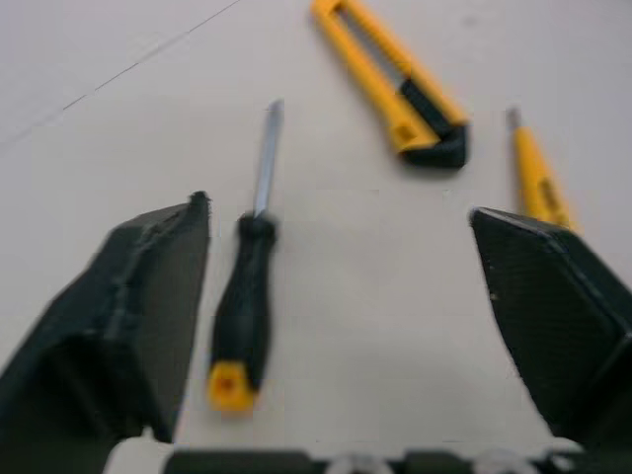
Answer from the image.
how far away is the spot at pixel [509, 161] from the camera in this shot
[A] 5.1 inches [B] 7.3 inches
B
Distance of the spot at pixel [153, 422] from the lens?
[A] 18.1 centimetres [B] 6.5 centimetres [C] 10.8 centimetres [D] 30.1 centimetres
B
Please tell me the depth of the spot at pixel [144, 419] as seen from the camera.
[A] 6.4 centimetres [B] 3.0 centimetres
A
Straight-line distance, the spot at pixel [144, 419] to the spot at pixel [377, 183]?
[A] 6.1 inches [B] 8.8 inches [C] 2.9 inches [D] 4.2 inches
A
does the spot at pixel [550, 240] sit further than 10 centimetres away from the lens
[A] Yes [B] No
B
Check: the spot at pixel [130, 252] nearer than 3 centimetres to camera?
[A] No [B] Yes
A
